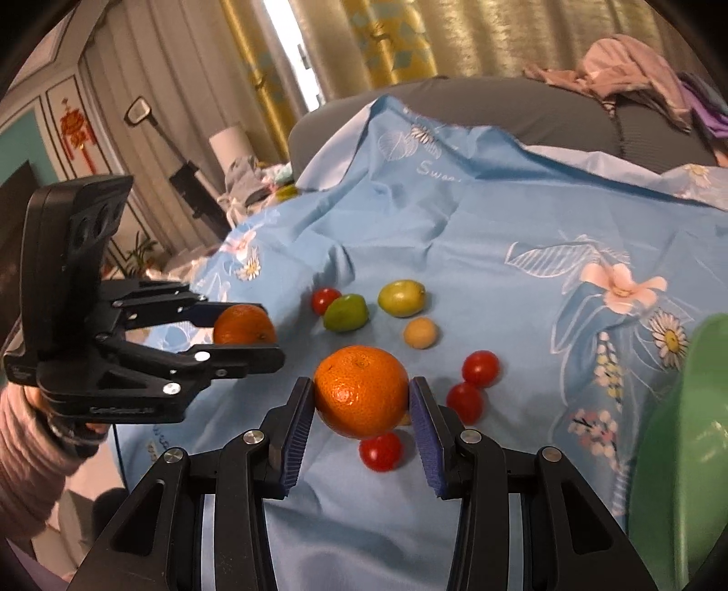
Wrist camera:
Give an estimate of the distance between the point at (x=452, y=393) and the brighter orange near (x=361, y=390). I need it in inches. ~3.7 inches
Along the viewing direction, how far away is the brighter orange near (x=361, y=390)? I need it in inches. 4.2 inches.
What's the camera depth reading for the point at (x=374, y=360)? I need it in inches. Its depth is about 4.6 inches.
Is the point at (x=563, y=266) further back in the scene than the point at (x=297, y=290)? Nope.
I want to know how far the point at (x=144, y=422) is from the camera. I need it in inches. Around 3.4 inches.
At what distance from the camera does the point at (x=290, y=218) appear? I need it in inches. The depth is 18.9 inches.
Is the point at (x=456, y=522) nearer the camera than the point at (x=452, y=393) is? Yep.
